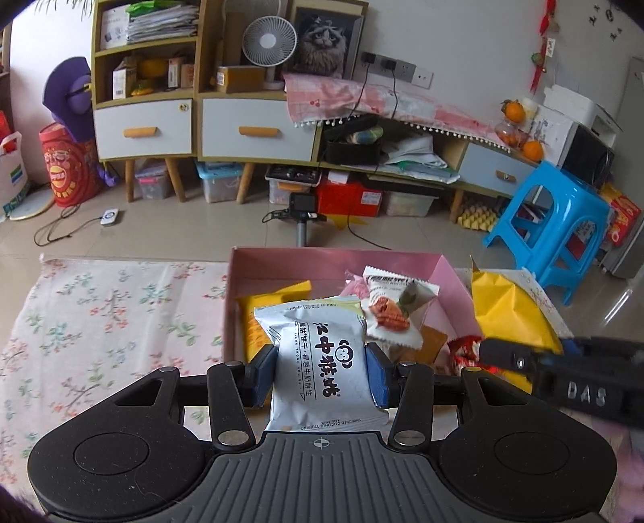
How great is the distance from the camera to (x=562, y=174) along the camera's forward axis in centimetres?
75.5

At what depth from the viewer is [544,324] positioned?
0.492 ft

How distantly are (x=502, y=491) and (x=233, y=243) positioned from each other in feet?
3.042

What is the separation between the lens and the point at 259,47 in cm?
74.5

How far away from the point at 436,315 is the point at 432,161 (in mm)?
845

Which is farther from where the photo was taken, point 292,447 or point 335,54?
point 335,54

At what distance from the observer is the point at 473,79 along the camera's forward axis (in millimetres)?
975

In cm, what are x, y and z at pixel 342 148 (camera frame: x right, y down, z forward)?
(6.4, -41.9, 91.0)

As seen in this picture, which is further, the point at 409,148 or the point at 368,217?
the point at 368,217

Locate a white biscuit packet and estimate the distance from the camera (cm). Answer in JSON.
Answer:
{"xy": [320, 362], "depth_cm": 13.8}

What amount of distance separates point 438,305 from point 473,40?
4.144ft

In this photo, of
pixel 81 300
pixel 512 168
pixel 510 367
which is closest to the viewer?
pixel 510 367

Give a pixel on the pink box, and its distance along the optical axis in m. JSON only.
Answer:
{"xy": [334, 258], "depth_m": 0.330}

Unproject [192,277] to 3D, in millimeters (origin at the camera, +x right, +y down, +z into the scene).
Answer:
(-149, 0, 322)

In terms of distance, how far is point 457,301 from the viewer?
32.4cm

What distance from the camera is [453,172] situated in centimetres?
100.3

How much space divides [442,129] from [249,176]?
0.698m

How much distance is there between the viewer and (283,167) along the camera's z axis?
98.3 cm

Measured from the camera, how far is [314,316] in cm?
15.7
